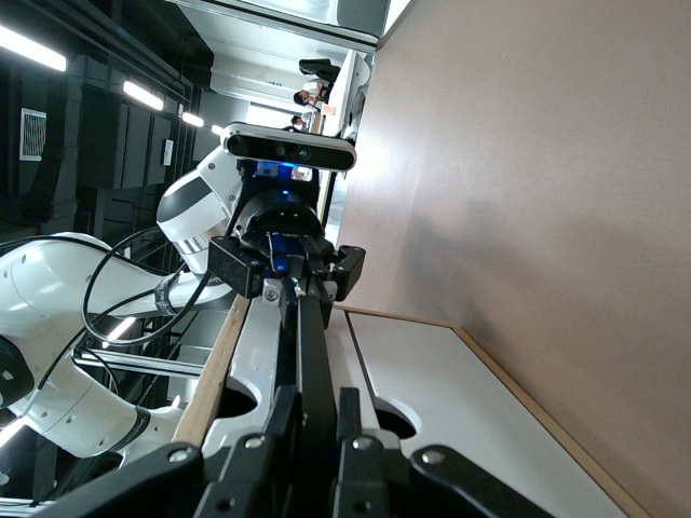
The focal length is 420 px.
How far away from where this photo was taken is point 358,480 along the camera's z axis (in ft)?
0.322

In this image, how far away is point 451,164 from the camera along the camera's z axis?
0.491m

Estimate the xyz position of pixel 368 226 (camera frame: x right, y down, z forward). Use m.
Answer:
(0.044, -0.075, 0.908)

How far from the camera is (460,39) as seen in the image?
1.758 feet

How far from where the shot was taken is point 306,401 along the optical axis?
5.95 inches

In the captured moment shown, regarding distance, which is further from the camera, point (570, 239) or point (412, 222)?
point (412, 222)

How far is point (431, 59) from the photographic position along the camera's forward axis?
65.6 centimetres

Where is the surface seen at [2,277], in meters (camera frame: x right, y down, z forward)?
(-0.410, 0.020, 0.491)

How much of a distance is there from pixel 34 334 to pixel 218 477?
0.543 m

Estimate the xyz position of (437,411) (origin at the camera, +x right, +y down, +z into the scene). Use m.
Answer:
(0.048, 0.080, 0.221)

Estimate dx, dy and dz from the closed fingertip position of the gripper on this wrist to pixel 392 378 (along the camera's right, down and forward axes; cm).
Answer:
(3.7, 1.0, 8.5)

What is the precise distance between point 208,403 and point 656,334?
20.9 centimetres

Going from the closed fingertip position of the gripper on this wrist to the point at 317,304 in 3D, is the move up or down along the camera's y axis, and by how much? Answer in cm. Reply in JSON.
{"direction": "up", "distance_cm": 3.6}

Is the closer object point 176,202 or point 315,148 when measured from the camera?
point 315,148

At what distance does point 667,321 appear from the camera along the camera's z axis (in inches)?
7.39

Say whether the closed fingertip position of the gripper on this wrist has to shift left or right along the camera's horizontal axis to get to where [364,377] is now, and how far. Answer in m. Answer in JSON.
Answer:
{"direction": "right", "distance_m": 0.020}

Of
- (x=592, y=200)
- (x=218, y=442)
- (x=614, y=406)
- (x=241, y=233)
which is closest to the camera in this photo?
(x=218, y=442)

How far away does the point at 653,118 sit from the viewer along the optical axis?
216mm

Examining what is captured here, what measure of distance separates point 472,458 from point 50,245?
1.728ft

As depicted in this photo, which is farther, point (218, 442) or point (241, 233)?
point (241, 233)

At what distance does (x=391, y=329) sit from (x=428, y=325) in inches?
1.70

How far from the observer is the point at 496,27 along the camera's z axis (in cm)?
43.5

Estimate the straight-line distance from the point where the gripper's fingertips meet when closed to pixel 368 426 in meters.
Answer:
0.039

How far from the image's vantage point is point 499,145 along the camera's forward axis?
382 millimetres

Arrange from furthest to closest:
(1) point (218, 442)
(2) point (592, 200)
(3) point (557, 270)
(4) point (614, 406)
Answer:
(3) point (557, 270), (2) point (592, 200), (4) point (614, 406), (1) point (218, 442)

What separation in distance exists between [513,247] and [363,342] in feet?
0.468

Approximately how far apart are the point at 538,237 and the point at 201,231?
31.7 cm
